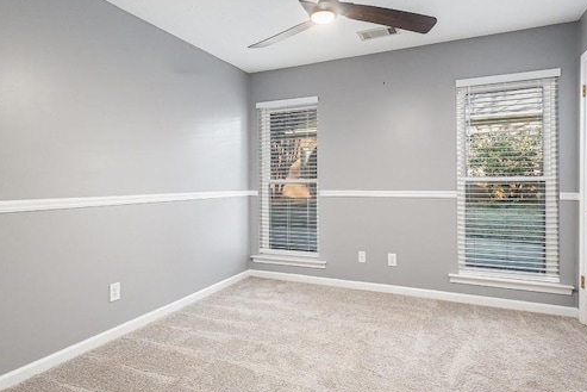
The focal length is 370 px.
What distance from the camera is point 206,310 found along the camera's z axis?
11.1 ft

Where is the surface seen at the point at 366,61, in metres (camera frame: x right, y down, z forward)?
(0.77, -1.42, 3.89)

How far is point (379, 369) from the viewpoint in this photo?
7.60 feet

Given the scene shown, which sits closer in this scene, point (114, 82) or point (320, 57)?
point (114, 82)

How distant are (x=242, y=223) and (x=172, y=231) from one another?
1160 millimetres

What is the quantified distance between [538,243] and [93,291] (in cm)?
365

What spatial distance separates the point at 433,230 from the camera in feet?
12.0

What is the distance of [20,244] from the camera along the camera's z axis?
7.33 ft

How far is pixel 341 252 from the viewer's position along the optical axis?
13.4ft

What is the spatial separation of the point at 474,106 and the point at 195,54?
2722 millimetres

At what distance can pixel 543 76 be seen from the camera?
3.17 m

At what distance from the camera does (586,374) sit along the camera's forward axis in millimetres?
2228

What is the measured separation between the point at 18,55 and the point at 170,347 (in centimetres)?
209

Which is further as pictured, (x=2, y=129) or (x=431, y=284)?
(x=431, y=284)

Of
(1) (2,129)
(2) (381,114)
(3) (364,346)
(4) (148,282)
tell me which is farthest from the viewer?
(2) (381,114)

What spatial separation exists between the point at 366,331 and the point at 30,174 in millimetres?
2528

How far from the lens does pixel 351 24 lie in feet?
10.2

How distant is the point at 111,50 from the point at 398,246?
3082mm

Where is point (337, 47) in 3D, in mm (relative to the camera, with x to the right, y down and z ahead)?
(442, -1488, 3669)

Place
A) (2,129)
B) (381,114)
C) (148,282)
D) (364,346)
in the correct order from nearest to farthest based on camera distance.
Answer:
(2,129), (364,346), (148,282), (381,114)

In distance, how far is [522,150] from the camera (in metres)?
3.30

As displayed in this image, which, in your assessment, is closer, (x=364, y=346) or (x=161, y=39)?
(x=364, y=346)

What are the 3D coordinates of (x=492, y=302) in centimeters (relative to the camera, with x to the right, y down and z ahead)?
(182, 97, 343)
